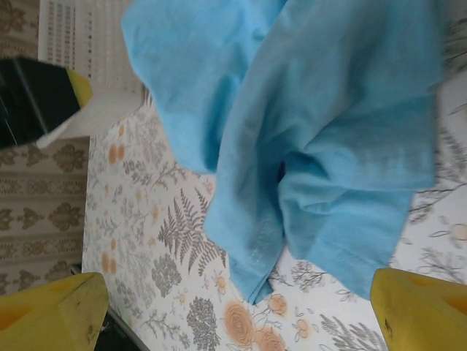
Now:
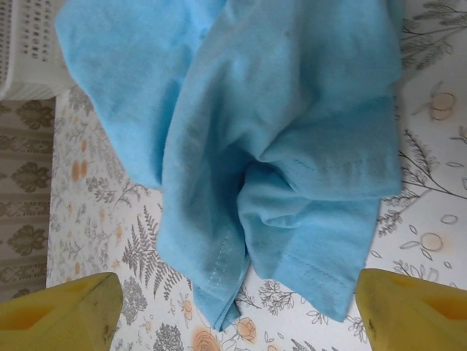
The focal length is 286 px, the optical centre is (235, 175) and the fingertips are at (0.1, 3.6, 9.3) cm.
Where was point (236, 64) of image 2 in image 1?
[293, 66]
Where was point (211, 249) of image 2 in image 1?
[255, 229]
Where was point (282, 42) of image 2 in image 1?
[336, 46]
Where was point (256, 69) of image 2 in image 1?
[310, 71]
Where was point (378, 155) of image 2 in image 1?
[415, 151]
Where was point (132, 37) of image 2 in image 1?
[189, 35]
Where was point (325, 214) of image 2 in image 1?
[359, 203]
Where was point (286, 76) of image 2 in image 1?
[336, 77]
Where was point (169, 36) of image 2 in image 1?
[223, 35]
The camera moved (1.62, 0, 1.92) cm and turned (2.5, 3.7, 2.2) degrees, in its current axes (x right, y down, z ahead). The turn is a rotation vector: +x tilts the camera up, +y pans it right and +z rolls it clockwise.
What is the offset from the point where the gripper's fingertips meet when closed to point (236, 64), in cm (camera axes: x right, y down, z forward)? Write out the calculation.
Same point in image 1: (293, 66)
Lens distortion: small
Without the rotation = (293, 66) rotated by (-2.5, -3.7, -2.2) degrees = (269, 79)
Shift in x = 269 - 236 = 33 px
Pixels from centre = 269 - 235 = 34 px
Depth = (focal length * move right - pixels from centre * move ahead) / shift = (286 * 1.62 - 34 * 1.92) / 33 = (463.32 - 65.28) / 33 = 398.04 / 33 = 12.1 cm
Right of the camera = (x - centre x) * depth / focal length = (236 - 235) * 12.1 / 286 = 0.0 cm
Down from the camera = (y - centre y) * depth / focal length = (64 - 175) * 12.1 / 286 = -4.7 cm
From the fingertips = (right, down, depth) - fingertips = (0.0, -4.7, 12.1) - (0.1, 3.6, 9.3) = (-0.1, -8.3, 2.8) cm
Between the fingers? no
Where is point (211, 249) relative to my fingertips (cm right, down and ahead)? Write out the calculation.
Same point in image 1: (255, 229)
Lens distortion: small
Without the rotation = (255, 229) rotated by (-2.5, -3.7, -2.2) degrees = (239, 241)
Shift in x = 239 - 211 = 28 px
Pixels from centre = 239 - 235 = 4 px
Depth = (focal length * move right - pixels from centre * move ahead) / shift = (286 * 1.62 - 4 * 1.92) / 28 = (463.32 - 7.68) / 28 = 455.64 / 28 = 16.3 cm
Right of the camera = (x - centre x) * depth / focal length = (211 - 235) * 16.3 / 286 = -1.4 cm
Down from the camera = (y - centre y) * depth / focal length = (249 - 175) * 16.3 / 286 = 4.2 cm
From the fingertips = (right, down, depth) - fingertips = (-1.4, 4.2, 16.3) - (0.1, 3.6, 9.3) = (-1.5, 0.6, 7.0) cm
Between the fingers? no
